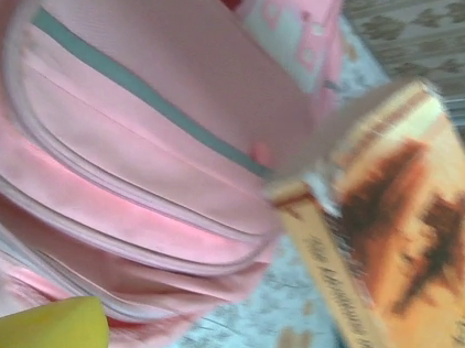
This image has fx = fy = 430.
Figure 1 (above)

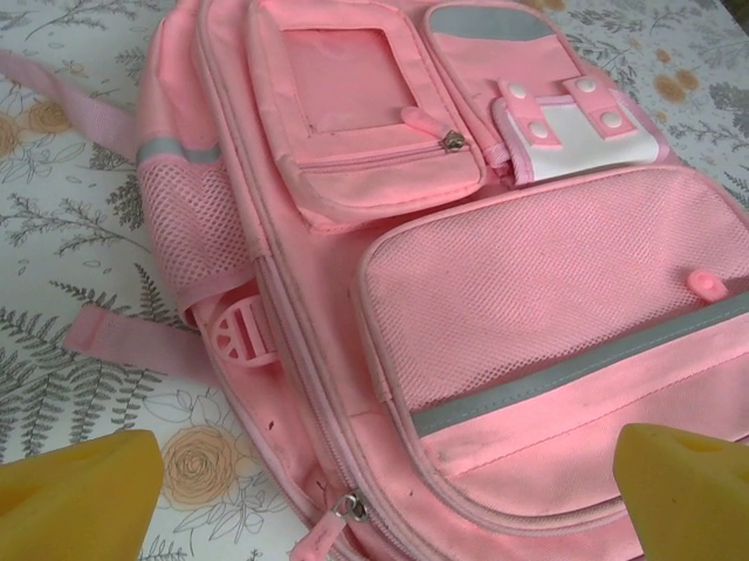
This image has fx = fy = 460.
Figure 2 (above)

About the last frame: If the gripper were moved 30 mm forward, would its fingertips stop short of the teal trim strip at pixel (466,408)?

yes

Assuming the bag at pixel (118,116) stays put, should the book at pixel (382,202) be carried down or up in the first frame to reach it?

up

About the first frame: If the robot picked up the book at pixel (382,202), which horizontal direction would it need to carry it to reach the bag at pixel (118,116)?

left

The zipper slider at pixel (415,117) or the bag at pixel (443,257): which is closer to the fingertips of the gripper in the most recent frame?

bag

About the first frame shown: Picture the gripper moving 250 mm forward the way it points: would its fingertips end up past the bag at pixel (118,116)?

yes

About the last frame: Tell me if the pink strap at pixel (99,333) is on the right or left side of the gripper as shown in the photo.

left

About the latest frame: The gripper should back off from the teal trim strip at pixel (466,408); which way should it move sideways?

left

